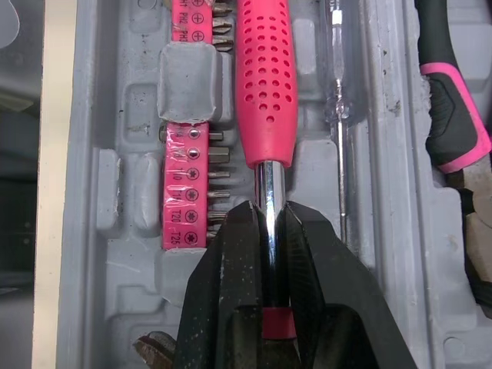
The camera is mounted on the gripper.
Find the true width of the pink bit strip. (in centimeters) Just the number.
1.6

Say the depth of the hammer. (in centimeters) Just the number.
11.4

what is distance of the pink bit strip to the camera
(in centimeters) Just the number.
10.9

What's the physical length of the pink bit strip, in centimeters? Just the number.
4.5

